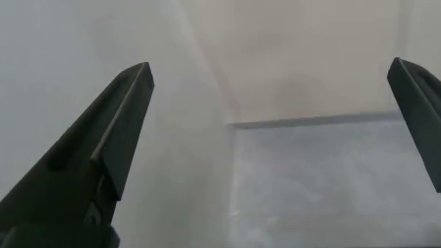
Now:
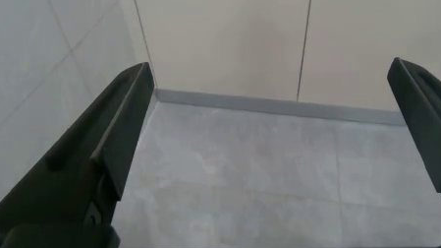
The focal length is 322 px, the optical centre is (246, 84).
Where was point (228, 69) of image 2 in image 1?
[311, 93]
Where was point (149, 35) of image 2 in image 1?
[226, 77]
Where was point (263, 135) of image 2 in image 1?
[353, 144]
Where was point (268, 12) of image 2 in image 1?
[354, 36]
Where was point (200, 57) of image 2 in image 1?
[281, 87]
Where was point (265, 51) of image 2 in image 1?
[351, 71]
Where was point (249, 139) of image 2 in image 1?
[341, 152]
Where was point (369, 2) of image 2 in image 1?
out of view
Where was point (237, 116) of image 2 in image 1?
[320, 128]
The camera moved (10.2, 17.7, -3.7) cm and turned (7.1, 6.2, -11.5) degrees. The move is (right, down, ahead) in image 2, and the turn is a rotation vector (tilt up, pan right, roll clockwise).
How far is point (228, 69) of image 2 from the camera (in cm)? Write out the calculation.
Same point in image 1: (311, 93)
Lens distortion: small
Corrected for the turn = (311, 93) rotated by (-7.1, -6.2, 11.5) degrees = (269, 142)
Parallax in y = 142 - 69 = 73 px
Pixels from centre = 142 - 84 = 58 px
Depth = (focal length · move down - pixels from centre · move ahead) / parallax = (322 · 17.7 - 58 · (-3.7)) / 73 = (5699.4 - (-214.6)) / 73 = 5914 / 73 = 81.0 cm
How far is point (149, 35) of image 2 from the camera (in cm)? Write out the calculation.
Same point in image 1: (226, 77)
Lens distortion: small
Corrected for the turn = (226, 77) rotated by (-7.1, -6.2, 11.5) degrees = (188, 109)
Parallax in y = 109 - 35 = 74 px
Pixels from centre = 109 - 84 = 25 px
Depth = (focal length · move down - pixels from centre · move ahead) / parallax = (322 · 17.7 - 25 · (-3.7)) / 74 = (5699.4 - (-92.5)) / 74 = 5791.9 / 74 = 78.3 cm
